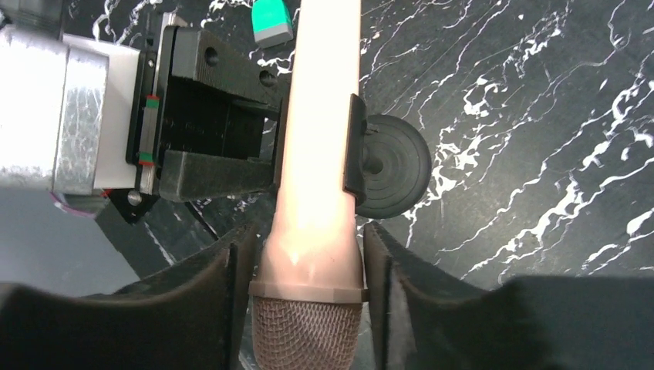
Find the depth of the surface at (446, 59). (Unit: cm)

35.4cm.

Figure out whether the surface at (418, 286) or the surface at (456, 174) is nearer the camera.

The surface at (418, 286).

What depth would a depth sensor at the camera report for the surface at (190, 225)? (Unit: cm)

43.1cm.

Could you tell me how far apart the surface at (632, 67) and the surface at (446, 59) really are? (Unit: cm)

16.7cm.

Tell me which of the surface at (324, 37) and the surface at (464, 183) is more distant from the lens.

The surface at (464, 183).

